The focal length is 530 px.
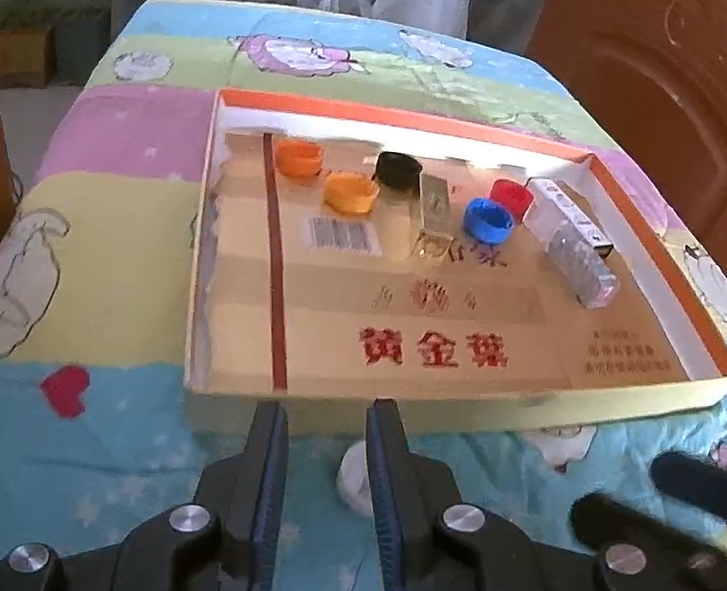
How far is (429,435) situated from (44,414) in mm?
155

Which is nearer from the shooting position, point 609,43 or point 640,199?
point 640,199

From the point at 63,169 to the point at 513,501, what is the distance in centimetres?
29.5

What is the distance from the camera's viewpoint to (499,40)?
59.87 inches

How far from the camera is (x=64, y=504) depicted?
0.505 ft

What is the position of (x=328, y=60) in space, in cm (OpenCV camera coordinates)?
(-3.2, -22.5, 47.5)

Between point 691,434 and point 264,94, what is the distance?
334 millimetres

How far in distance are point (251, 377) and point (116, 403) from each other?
0.185ft

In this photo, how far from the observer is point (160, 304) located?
22.7 centimetres

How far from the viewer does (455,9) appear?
1.348 m

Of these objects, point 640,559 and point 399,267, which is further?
point 399,267

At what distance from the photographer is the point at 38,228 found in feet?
0.761

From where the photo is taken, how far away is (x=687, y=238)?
1.399 feet

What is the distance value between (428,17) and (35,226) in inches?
55.84

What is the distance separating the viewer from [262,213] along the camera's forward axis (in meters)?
0.272

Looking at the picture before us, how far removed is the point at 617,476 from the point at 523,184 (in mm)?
238

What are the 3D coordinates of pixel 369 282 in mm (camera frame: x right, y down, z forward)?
(3, -6, 260)

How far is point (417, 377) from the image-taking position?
0.771 feet

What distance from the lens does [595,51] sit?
0.880m

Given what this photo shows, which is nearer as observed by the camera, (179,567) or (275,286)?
(179,567)

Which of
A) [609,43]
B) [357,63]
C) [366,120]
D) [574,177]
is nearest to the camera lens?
[366,120]

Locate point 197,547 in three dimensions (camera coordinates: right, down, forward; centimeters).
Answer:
(-2.4, 3.7, 6.9)

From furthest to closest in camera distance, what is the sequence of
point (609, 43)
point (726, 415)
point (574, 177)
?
point (609, 43)
point (574, 177)
point (726, 415)
